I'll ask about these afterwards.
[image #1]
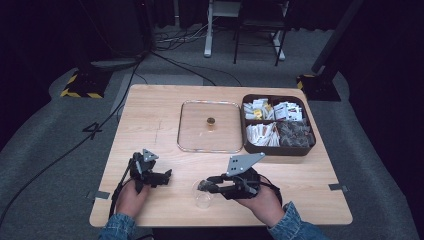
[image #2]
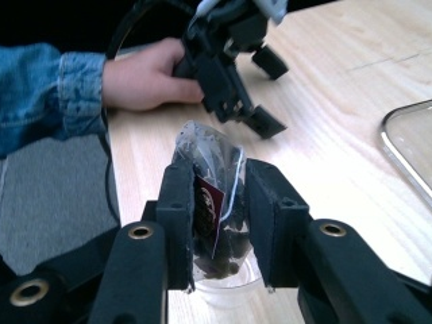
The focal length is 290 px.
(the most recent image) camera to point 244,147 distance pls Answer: Roughly 29.9 centimeters.
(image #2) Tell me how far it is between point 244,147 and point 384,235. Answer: About 13.9 centimeters apart.
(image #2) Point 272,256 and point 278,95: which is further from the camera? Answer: Point 278,95 is further away.
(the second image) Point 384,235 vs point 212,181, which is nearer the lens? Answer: I'd say point 212,181.
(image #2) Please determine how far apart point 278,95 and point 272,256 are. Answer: Somewhere around 28.9 centimeters.
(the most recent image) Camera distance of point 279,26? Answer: It's 43.0 centimeters away.
